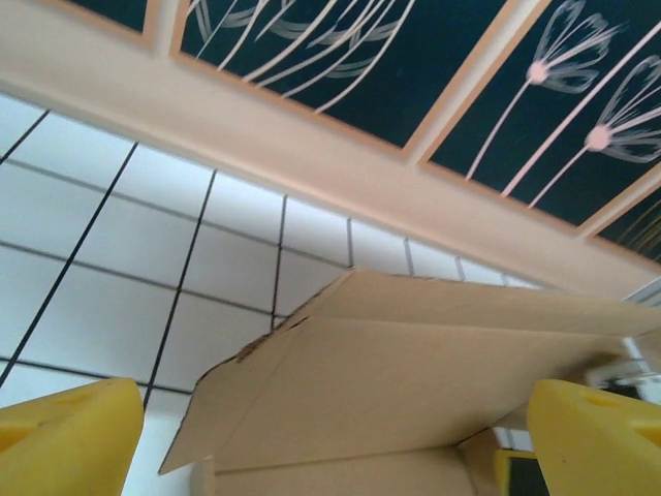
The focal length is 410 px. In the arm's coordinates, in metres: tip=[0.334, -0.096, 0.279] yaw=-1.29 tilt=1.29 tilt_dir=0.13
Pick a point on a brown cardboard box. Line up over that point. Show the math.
Brown cardboard box: at (358, 400)
Where the gripper would land: below the image
Error right in the image ≈ 0.097 m
Error up in the image ≈ 0.083 m
Image right, in the arm's axes = (cos(yaw), sin(yaw)) = (cos(-1.29), sin(-1.29)) = (0.277, -0.961)
Image up, in the arm's axes = (-sin(yaw), cos(yaw)) = (0.961, 0.277)
Move = error right × image right + error up × image up = 0.097 × (0.277, -0.961) + 0.083 × (0.961, 0.277) = (0.107, -0.070) m
Goal = tip + move = (0.334, -0.096) + (0.107, -0.070) = (0.441, -0.166) m
Distance to move = √(0.107² + (-0.070)²) = 0.128 m
Lined up before moving (within 0.02 m)? 0.128 ≥ 0.02, so no
